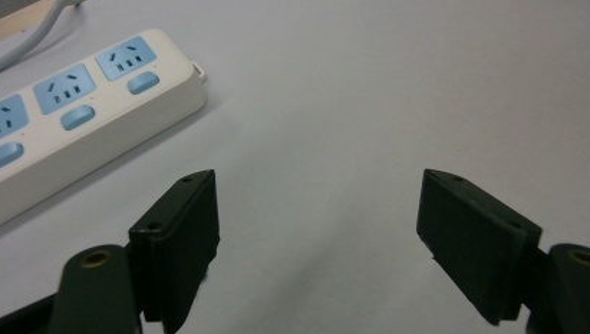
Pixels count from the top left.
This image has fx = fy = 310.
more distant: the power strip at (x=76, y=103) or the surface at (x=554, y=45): The surface at (x=554, y=45)
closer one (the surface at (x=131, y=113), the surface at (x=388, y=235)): The surface at (x=388, y=235)
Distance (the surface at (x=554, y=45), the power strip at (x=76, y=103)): 327 mm
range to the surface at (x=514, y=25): 239 mm
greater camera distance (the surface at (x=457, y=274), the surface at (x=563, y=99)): The surface at (x=563, y=99)
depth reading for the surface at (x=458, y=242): 81 mm
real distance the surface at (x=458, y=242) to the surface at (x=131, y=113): 182 mm
